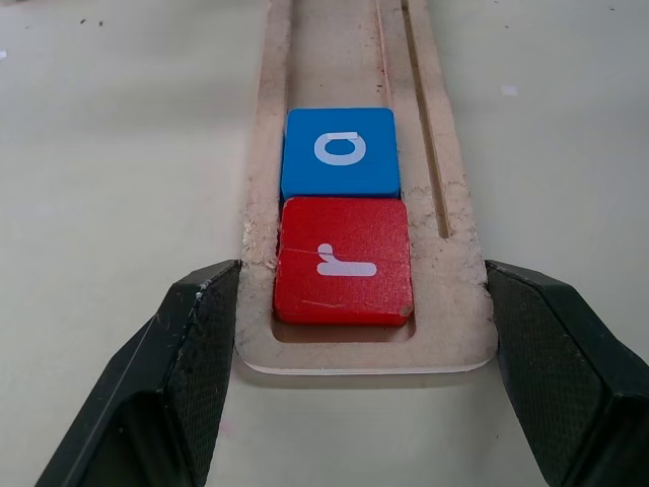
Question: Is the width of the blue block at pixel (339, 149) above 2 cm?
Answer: Yes.

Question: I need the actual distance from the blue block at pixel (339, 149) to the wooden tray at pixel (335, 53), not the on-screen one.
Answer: 5.1 cm.

